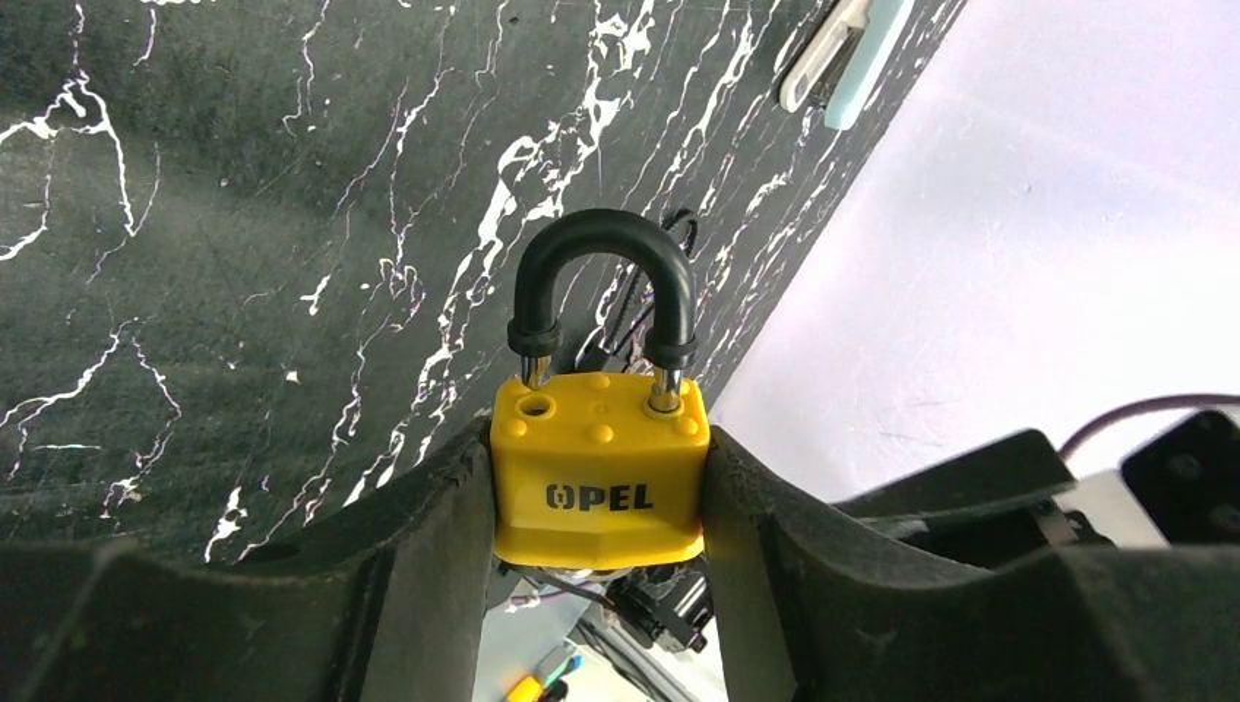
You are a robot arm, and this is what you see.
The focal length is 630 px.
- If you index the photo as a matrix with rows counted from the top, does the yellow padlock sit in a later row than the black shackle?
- Yes
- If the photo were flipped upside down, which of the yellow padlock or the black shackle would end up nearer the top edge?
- The yellow padlock
